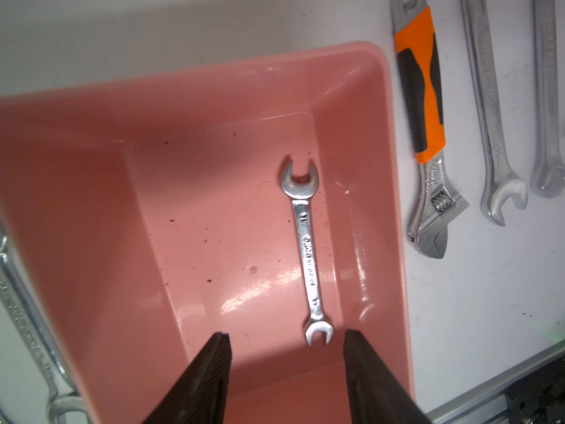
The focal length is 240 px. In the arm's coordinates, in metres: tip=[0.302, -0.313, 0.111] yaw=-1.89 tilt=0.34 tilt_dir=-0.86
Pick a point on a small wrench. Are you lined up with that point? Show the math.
Small wrench: at (549, 177)
Spot straight below the gripper: (267, 251)
Error right in the picture ≈ 0.271 m
Error up in the picture ≈ 0.051 m
Picture right, in the arm's axes = (cos(yaw), sin(yaw)) = (cos(-1.89), sin(-1.89)) = (-0.314, -0.949)
Picture up, in the arm's axes = (-sin(yaw), cos(yaw)) = (0.949, -0.314)
Move = error right · picture right + error up · picture up = 0.271 · (-0.314, -0.949) + 0.051 · (0.949, -0.314) = (-0.037, -0.273) m
New position = tip + move = (0.302, -0.313) + (-0.037, -0.273) = (0.265, -0.586) m
Distance to move = √((-0.037)² + (-0.273)²) = 0.275 m
Lined up (within 0.02 m)? 0.275 ≥ 0.02, so no
